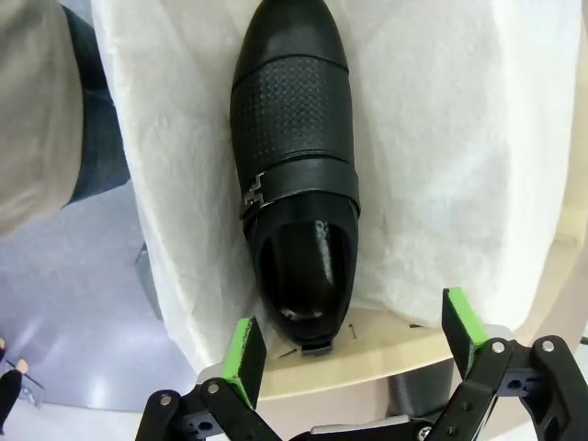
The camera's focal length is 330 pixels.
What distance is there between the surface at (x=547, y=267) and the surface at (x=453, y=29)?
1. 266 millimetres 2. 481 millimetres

1

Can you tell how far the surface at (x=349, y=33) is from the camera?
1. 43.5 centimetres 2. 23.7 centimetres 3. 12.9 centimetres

2

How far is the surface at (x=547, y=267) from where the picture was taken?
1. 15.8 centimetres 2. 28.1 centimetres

2

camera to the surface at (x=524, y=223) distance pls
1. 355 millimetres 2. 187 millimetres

2

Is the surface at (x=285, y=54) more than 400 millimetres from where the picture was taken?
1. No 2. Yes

1

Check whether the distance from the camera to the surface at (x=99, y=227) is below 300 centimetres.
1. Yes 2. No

1

